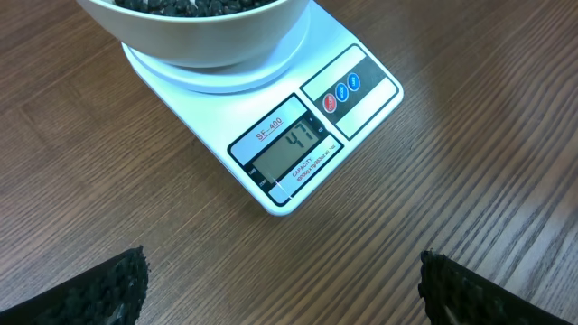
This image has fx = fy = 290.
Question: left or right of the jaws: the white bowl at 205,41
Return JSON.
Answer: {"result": "left"}

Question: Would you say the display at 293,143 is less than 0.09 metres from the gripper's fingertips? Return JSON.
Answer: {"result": false}

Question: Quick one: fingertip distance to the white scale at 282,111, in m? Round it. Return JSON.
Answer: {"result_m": 0.14}

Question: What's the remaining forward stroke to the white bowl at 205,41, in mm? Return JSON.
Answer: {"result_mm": 90}

